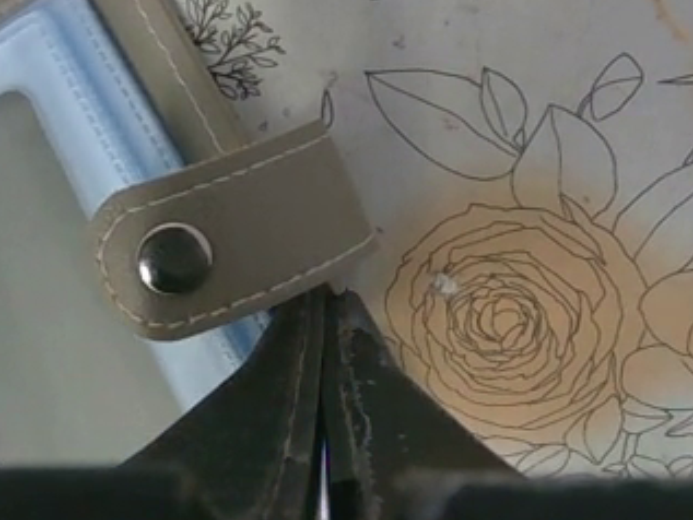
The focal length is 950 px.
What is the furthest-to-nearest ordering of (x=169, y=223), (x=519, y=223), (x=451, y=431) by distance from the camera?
1. (x=519, y=223)
2. (x=169, y=223)
3. (x=451, y=431)

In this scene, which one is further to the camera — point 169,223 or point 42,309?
point 42,309

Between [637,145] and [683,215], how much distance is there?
1.3 cm

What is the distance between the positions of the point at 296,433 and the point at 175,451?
0.037 feet

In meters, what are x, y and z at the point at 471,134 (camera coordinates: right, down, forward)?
(0.019, -0.019, 0.141)

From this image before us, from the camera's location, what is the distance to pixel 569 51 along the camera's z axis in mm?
134

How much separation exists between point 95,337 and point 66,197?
0.96 inches

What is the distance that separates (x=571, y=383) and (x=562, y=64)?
0.051 m

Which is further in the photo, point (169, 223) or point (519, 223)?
point (519, 223)

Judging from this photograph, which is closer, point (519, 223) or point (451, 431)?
point (451, 431)

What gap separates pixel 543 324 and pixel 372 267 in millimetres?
28

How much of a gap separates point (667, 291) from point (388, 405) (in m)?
0.065

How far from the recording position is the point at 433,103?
0.141 meters

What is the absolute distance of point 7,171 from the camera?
15.0 centimetres

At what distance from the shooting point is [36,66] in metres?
0.142

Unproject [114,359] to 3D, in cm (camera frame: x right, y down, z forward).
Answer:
(-3.9, 1.6, 15.9)

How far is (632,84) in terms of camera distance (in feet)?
0.440

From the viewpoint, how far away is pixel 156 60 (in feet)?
0.464

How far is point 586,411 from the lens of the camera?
15.3 centimetres

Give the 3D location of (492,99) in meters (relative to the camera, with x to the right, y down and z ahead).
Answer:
(0.022, -0.024, 0.139)

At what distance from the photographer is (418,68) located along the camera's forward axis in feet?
0.457

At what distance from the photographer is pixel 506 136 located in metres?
0.140

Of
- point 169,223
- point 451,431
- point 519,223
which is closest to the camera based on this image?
point 451,431
